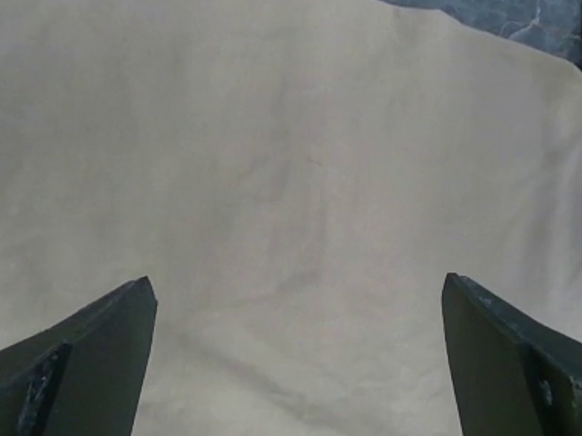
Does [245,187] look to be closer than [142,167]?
No

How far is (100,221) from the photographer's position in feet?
0.793

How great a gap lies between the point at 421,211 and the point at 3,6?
21.5 cm

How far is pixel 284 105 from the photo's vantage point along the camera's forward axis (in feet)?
0.923

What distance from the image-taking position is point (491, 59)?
0.346 m

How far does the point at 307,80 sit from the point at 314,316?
0.112m

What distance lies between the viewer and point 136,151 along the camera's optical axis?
9.78 inches

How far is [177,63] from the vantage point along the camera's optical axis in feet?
0.842

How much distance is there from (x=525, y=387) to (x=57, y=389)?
72mm

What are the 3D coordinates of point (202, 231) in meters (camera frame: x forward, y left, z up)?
(0.262, 0.038, -0.006)

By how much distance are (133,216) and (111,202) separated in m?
0.010

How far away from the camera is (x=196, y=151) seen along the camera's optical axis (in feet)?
0.856

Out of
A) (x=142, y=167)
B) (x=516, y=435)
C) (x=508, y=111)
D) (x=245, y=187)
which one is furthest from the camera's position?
(x=508, y=111)

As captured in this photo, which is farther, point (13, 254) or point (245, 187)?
point (245, 187)

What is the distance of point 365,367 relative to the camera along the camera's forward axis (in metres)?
0.304

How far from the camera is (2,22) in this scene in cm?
22.4

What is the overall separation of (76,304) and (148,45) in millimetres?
109

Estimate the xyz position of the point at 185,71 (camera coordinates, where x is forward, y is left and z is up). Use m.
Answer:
(0.259, 0.045, 0.063)

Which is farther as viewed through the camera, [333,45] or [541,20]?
[541,20]

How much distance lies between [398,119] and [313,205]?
0.068 m

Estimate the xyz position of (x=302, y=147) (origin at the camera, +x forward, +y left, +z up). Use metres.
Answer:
(0.286, -0.006, 0.033)

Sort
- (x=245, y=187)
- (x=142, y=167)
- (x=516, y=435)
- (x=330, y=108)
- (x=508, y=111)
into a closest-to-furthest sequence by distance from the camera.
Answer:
(x=516, y=435), (x=142, y=167), (x=245, y=187), (x=330, y=108), (x=508, y=111)

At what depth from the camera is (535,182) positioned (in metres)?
0.365
